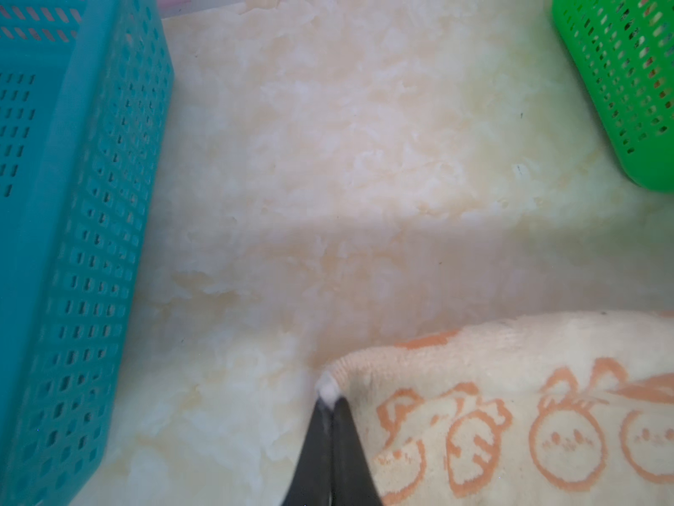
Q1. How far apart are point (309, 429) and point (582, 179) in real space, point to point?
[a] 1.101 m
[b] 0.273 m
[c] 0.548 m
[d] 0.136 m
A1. [b] 0.273 m

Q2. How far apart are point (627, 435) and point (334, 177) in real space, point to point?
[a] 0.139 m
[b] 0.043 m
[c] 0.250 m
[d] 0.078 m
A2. [c] 0.250 m

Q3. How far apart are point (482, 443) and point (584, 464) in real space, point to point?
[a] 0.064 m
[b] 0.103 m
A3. [a] 0.064 m

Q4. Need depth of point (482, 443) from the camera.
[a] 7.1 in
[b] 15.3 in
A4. [a] 7.1 in

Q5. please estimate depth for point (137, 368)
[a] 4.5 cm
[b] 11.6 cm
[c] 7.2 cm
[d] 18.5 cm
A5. [d] 18.5 cm

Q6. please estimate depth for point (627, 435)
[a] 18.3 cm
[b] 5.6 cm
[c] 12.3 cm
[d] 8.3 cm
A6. [a] 18.3 cm

